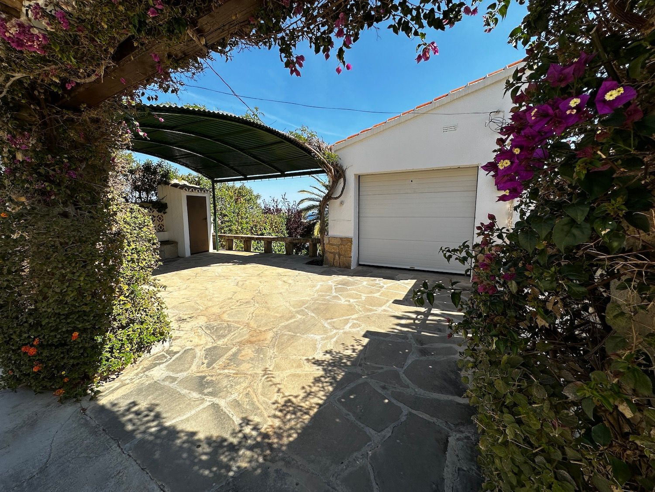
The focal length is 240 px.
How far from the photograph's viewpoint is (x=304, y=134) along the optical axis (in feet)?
20.9

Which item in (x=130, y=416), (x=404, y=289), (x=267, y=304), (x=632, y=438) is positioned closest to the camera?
(x=632, y=438)

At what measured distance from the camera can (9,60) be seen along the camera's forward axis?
6.29ft

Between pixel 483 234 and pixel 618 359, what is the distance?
735 mm

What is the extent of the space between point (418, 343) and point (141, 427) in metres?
2.79

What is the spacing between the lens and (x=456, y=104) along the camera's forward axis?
17.5 ft

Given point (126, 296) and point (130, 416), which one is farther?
point (126, 296)

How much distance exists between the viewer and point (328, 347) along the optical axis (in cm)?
291

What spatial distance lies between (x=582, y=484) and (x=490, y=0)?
8.34 ft

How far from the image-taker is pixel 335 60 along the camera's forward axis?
204 centimetres

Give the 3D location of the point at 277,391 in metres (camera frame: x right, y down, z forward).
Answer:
(-0.45, 1.32, 2.21)

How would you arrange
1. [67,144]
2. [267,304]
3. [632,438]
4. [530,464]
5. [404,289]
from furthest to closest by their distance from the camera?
[404,289], [267,304], [67,144], [530,464], [632,438]

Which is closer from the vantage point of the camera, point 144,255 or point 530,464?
point 530,464

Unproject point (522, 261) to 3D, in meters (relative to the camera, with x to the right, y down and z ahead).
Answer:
(0.82, 0.07, 1.02)

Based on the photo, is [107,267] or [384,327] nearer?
[107,267]

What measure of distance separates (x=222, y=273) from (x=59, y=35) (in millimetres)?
5410

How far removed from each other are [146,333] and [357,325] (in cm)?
258

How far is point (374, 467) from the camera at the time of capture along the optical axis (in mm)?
1557

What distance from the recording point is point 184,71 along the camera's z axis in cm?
229

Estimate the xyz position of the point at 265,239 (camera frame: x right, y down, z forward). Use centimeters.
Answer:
(-256, -29, 1003)

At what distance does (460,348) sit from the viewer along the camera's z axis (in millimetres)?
2916

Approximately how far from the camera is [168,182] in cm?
875

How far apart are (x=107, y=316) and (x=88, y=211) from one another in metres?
1.05
